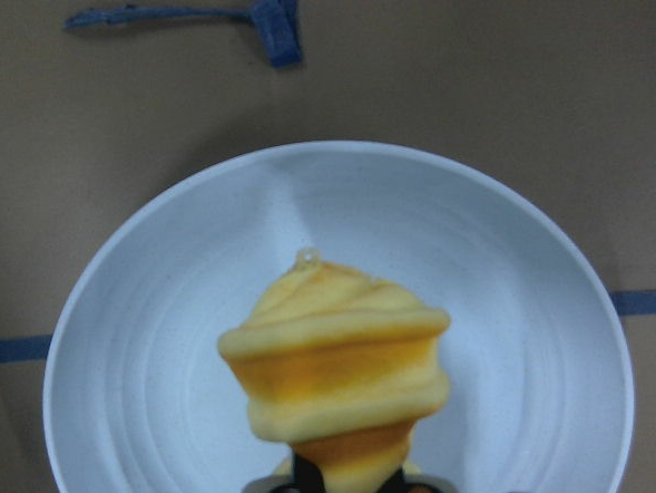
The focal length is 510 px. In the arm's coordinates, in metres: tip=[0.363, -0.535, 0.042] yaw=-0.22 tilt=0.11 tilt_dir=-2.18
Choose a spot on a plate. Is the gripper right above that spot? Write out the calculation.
Plate: at (147, 432)
Spot straight below the gripper: (337, 398)
Gap right in the picture ≈ -0.072 m
Gap up in the picture ≈ -0.009 m
Picture right, in the arm's axes = (cos(yaw), sin(yaw)) = (cos(-0.22), sin(-0.22)) = (0.976, -0.218)
Picture up, in the arm's axes = (-sin(yaw), cos(yaw)) = (0.218, 0.976)
Move = gap right × picture right + gap up × picture up = -0.072 × (0.976, -0.218) + (-0.009) × (0.218, 0.976) = (-0.072, 0.007) m
Goal = tip + move = (0.363, -0.535) + (-0.072, 0.007) = (0.291, -0.528) m
Length of the move = √((-0.072)² + 0.007²) = 0.072 m
Lined up (within 0.02 m)? 0.072 ≥ 0.02, so no
